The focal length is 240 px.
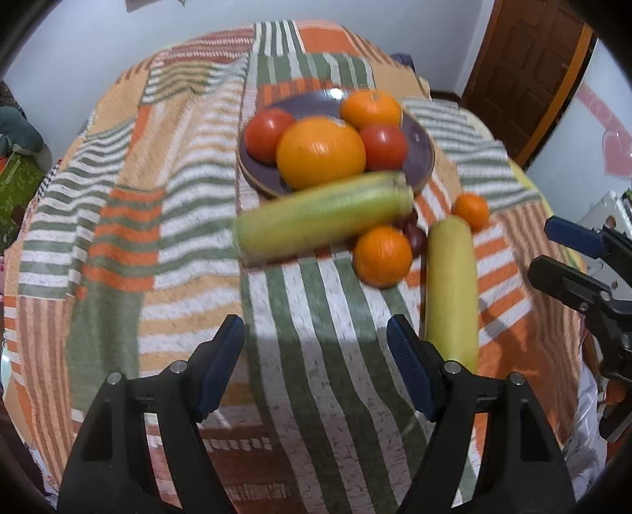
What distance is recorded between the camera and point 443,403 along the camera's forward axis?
0.057 meters

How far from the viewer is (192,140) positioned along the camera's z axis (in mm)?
223

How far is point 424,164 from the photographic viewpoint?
20.9 centimetres

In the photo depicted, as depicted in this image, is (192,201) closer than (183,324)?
No

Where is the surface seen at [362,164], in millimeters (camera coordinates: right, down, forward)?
(35, -70, 176)

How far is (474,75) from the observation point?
1.319 meters

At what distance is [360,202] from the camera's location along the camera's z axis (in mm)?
143

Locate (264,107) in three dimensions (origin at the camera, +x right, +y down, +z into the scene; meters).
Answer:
(-0.070, -0.197, 0.278)

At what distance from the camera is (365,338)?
14.3 centimetres

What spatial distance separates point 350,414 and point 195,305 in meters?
0.123

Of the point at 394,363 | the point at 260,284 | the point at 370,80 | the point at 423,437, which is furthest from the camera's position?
the point at 370,80

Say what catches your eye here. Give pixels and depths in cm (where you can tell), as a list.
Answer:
- wooden door (525, 70)
- purple plate (419, 158): 21.6 cm

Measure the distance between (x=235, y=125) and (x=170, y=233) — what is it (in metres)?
0.156

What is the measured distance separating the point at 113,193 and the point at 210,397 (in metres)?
0.245

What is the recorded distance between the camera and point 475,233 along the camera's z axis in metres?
0.186

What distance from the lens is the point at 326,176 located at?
0.168 metres

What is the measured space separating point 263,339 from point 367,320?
0.218 feet
